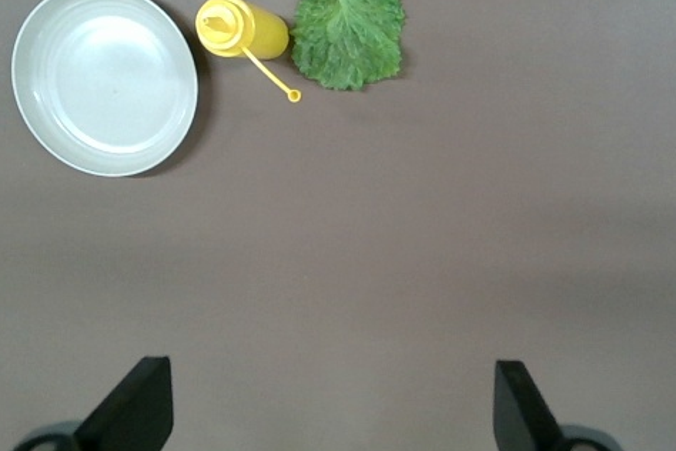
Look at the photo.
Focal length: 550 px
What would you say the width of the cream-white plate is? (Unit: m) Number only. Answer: 0.200
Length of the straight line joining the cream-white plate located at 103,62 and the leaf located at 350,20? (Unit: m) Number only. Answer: 0.269
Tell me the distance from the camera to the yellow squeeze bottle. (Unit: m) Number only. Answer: 0.426
